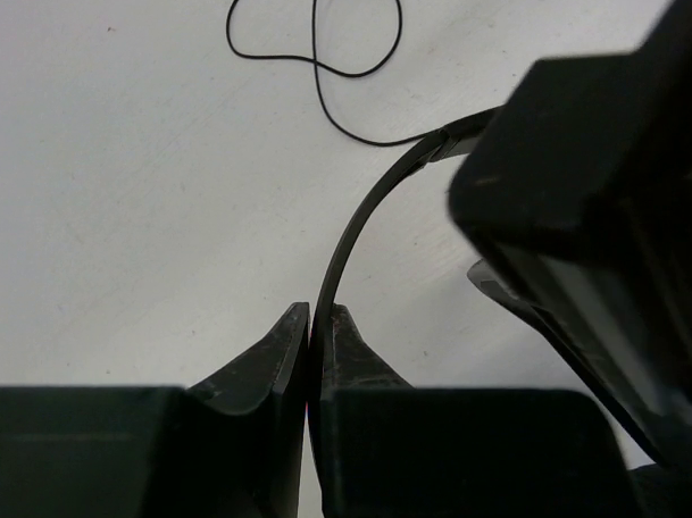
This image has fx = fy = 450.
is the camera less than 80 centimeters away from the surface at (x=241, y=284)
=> yes
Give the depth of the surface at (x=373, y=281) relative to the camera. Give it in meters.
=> 0.305 meters
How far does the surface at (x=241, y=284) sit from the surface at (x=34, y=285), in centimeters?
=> 22.7 centimeters
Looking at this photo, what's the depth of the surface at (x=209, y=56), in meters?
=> 0.366 meters
